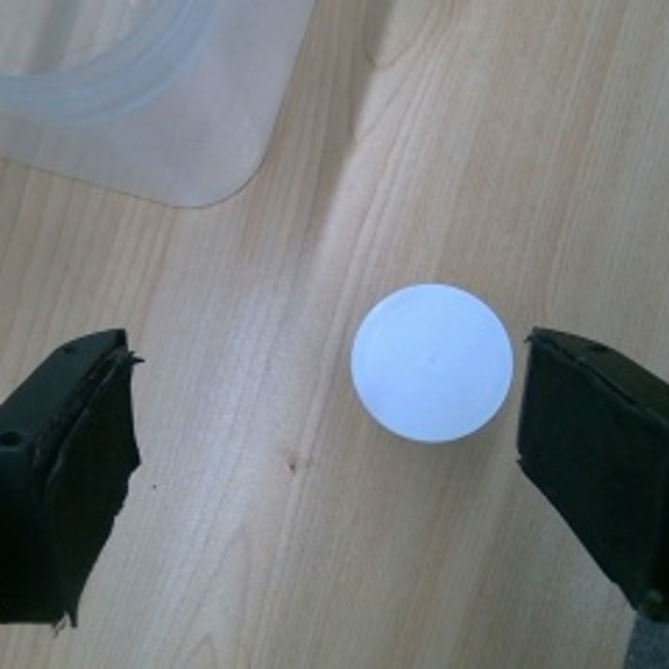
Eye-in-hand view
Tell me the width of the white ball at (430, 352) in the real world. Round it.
~0.04 metres
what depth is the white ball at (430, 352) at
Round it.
~0.15 metres
